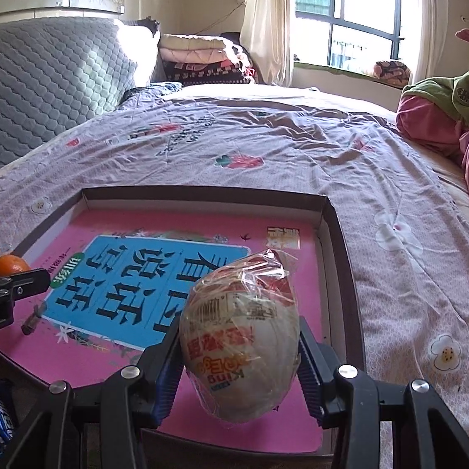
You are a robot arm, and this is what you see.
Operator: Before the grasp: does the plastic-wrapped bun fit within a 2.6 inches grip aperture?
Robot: Yes
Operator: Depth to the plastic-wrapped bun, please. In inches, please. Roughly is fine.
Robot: Roughly 3 inches
